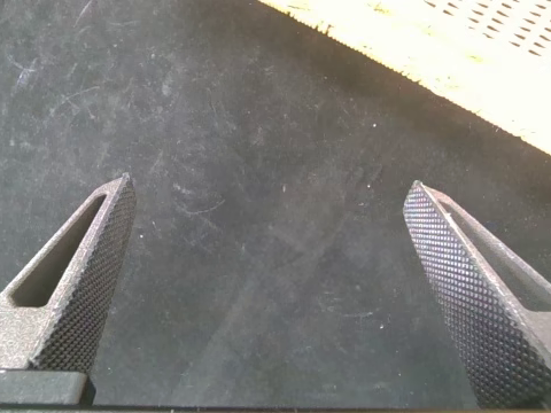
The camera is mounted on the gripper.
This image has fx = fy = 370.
What depth does the camera see the spot at (240, 29) at?
26.4 centimetres
Compute the depth of the spot at (109, 119) in camera coordinates.
27.2 centimetres
Ranking the spot at (519, 88) and the spot at (315, 192) by distance from the camera, which comes out farther?
the spot at (315, 192)
Tell me the distance from the viewpoint to the spot at (141, 238).
26.7 centimetres
Distance of the spot at (255, 189) from the lens?
25.9 centimetres
What's the straight distance from the spot at (109, 119) over to the spot at (315, 192)?
16.3 centimetres
